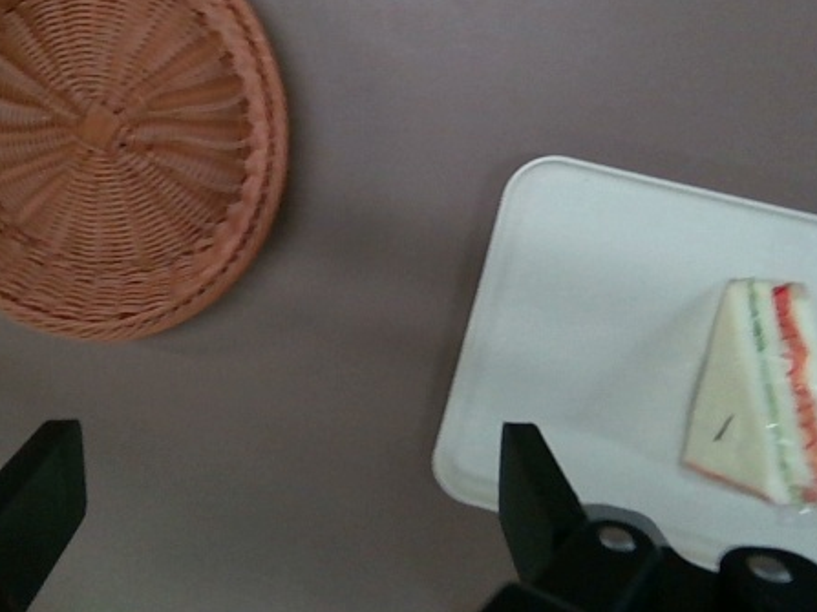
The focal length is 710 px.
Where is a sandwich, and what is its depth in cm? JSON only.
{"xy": [761, 391], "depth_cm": 45.6}
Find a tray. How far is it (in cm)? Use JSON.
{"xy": [583, 304], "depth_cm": 49.8}
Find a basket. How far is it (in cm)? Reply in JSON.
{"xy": [88, 121], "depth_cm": 51.7}
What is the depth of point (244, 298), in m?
0.535
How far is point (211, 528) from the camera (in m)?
0.570
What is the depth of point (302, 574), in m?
0.565
